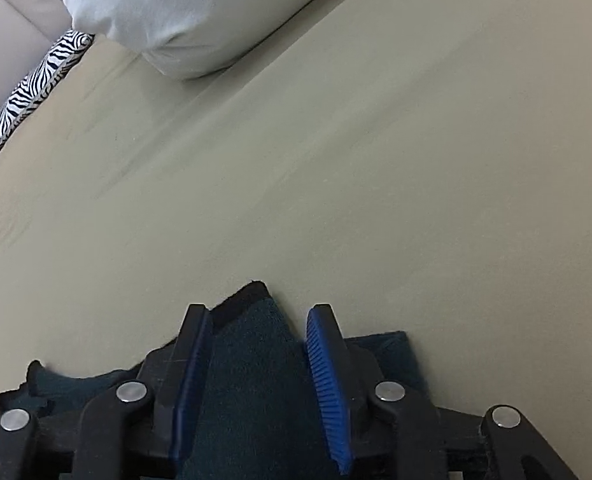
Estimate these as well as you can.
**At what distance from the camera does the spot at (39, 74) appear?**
roughly 0.934 metres

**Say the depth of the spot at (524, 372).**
roughly 0.109 metres

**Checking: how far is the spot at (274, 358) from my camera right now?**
roughly 0.160 metres

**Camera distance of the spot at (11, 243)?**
roughly 0.446 metres

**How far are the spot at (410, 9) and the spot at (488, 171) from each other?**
roughly 0.134 metres

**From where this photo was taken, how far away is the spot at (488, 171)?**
roughly 0.148 metres

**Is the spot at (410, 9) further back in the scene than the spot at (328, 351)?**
yes

